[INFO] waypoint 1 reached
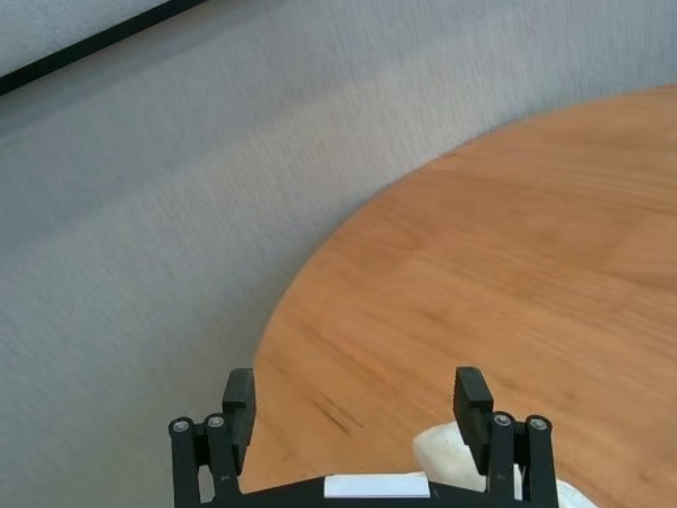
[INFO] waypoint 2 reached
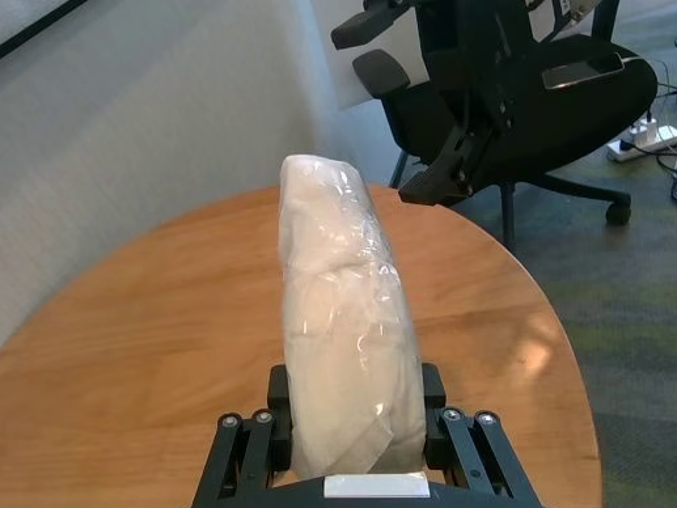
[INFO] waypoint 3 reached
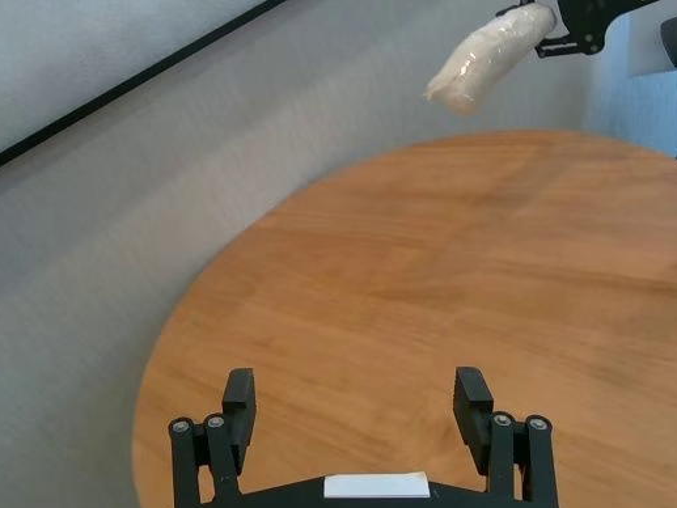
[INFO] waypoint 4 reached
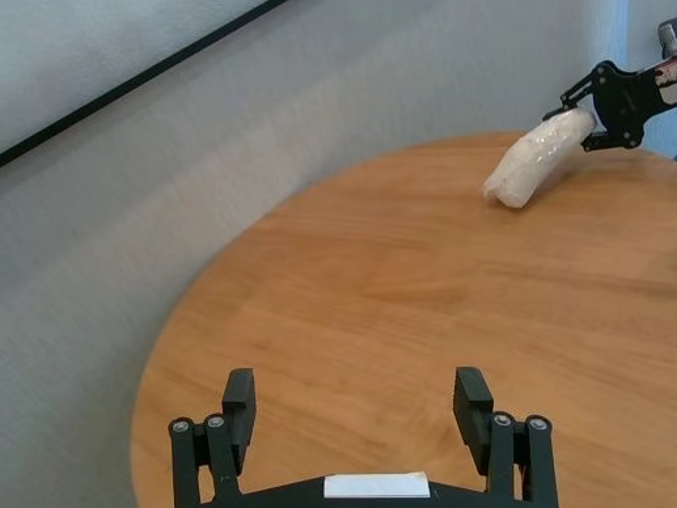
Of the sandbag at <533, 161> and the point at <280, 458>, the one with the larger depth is the sandbag at <533, 161>.
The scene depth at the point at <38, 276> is 0.566 m.
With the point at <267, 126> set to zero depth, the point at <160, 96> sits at -0.104 m.
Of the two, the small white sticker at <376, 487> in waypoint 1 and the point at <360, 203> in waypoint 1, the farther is the point at <360, 203> in waypoint 1.
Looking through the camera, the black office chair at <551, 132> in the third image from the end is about 1.032 m away.
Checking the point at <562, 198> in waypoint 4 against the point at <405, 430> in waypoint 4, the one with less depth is the point at <405, 430> in waypoint 4.
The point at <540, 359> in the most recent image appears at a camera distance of 0.400 m.
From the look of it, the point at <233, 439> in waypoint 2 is 0.136 m from the camera.
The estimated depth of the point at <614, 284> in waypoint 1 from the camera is 0.339 m.
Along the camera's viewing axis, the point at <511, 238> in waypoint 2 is 1.456 m out.
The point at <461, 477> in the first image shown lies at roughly 0.218 m from the camera.
